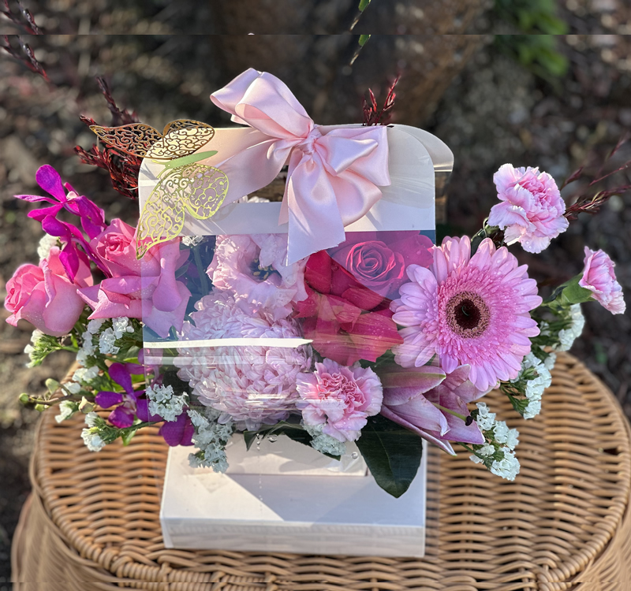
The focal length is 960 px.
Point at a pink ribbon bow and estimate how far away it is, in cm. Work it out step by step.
Position in the image: (311, 158)
Edge pixels: (217, 91), (364, 215)
Size in pixels = sqrt((364 - 217)**2 + (215 - 91)**2) = 192 px
True size ~ 12.5 cm
Depth = focal length * true size / size in pixels = 960 * 12.5 / 192 = 62.5 cm
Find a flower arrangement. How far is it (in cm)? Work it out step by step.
Position in the image: (303, 312)
Edge pixels: (5, 302), (620, 312)
Size in pixels = sqrt((620 - 5)**2 + (312 - 302)**2) = 615 px
True size ~ 40.6 cm
Depth = focal length * true size / size in pixels = 960 * 40.6 / 615 = 63.4 cm
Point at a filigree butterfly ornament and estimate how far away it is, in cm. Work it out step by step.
Position in the image: (173, 177)
Edge pixels: (150, 125), (181, 229)
Size in pixels = sqrt((181 - 150)**2 + (229 - 125)**2) = 109 px
True size ~ 7.1 cm
Depth = focal length * true size / size in pixels = 960 * 7.1 / 109 = 62.5 cm
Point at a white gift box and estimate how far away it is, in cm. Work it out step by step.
Position in the image: (293, 469)
Edge pixels: (271, 551), (391, 125)
Size in pixels = sqrt((391 - 271)**2 + (551 - 125)**2) = 443 px
True size ~ 33.9 cm
Depth = focal length * true size / size in pixels = 960 * 33.9 / 443 = 73.5 cm
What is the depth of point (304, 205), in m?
0.617
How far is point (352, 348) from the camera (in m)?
0.629
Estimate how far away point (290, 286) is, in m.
0.619
